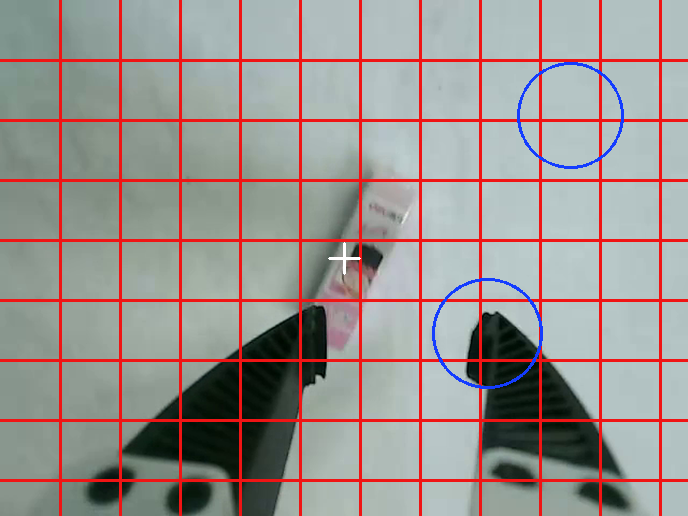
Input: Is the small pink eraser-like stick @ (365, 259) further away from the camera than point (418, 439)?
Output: no
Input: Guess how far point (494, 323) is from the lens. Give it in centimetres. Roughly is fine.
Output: 12 centimetres
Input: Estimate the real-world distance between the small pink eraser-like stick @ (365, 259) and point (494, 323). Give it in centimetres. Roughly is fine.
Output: 5 centimetres
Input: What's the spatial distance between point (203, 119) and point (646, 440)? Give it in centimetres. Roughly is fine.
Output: 20 centimetres
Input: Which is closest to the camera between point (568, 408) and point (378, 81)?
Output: point (568, 408)
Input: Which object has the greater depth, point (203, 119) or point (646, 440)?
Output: point (646, 440)
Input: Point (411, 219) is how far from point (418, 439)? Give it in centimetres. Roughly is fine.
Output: 8 centimetres
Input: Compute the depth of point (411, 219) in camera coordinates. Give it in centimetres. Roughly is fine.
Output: 17 centimetres
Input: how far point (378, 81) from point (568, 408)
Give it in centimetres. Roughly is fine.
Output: 11 centimetres
